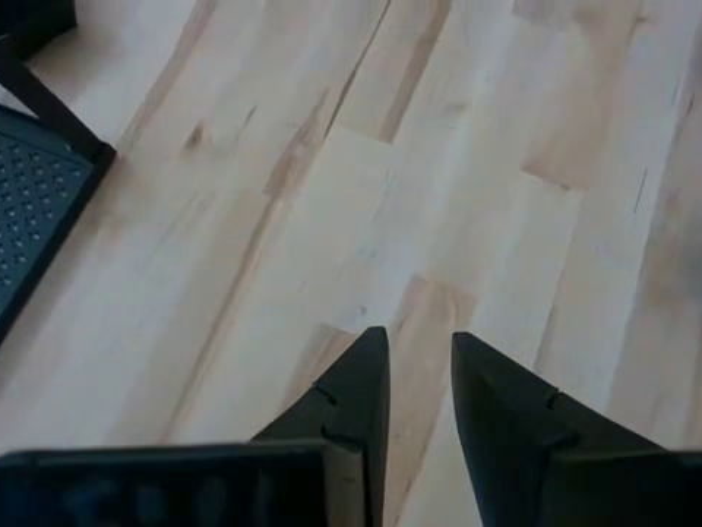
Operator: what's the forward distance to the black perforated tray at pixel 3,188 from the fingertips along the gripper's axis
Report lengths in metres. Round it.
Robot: Around 0.21 metres
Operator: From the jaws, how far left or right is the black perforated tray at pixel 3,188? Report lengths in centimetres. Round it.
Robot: 26 centimetres to the left
